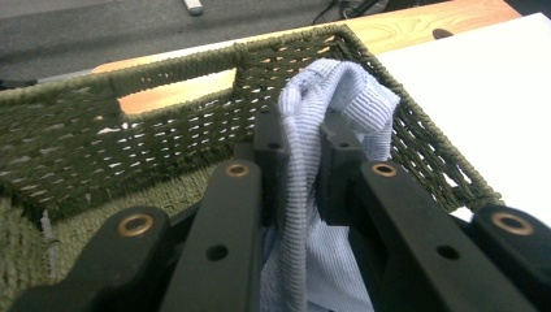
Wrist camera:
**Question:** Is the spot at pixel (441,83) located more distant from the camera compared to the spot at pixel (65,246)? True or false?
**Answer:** True

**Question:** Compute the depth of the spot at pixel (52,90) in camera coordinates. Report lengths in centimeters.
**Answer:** 14.1 cm, roughly.

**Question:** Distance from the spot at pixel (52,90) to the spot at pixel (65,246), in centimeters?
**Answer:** Best guess: 12.6 cm.

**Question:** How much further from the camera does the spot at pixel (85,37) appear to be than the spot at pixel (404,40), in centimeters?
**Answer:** 68.5 cm behind.

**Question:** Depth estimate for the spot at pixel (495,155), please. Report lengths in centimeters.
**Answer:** The spot at pixel (495,155) sits about 34.6 cm away.

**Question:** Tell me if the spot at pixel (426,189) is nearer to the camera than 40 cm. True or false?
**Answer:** True

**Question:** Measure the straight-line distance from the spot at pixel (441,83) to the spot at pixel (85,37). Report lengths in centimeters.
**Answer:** 132.1 cm or so.

